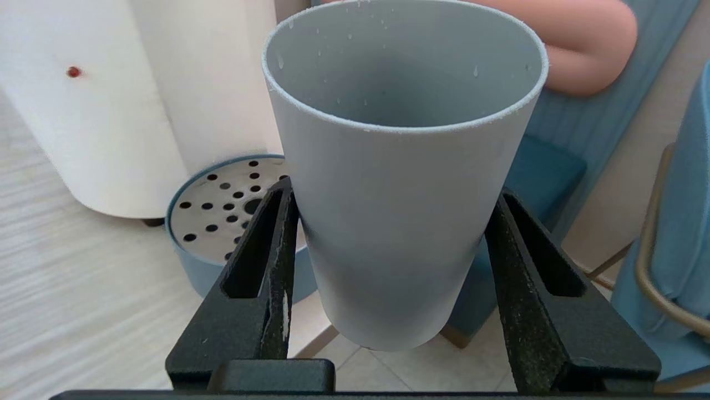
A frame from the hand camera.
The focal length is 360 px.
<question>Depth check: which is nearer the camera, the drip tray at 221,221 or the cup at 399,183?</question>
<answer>cup</answer>
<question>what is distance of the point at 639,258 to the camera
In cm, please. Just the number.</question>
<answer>53.6</answer>
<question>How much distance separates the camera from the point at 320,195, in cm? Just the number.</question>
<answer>9.2</answer>
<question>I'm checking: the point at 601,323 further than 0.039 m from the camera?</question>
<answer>Yep.</answer>
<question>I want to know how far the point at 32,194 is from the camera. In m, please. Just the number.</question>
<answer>0.367</answer>
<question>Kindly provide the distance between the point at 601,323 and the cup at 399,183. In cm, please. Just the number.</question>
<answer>5.2</answer>
